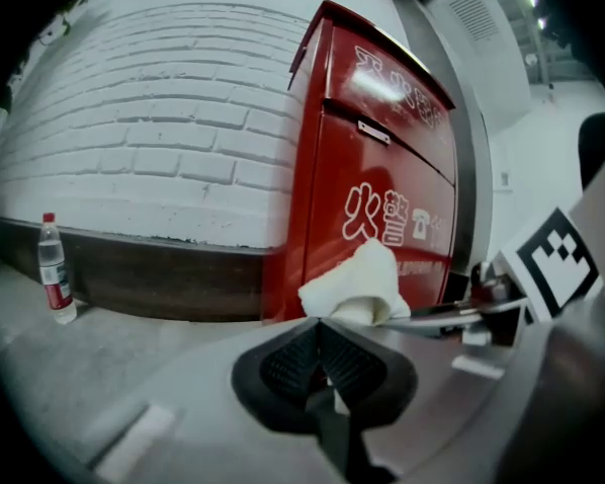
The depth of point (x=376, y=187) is 0.138 metres.
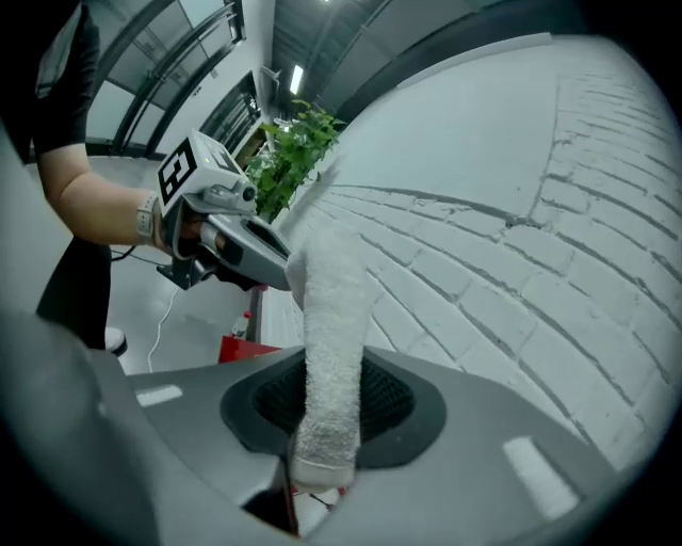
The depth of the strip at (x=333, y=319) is 0.089 metres.
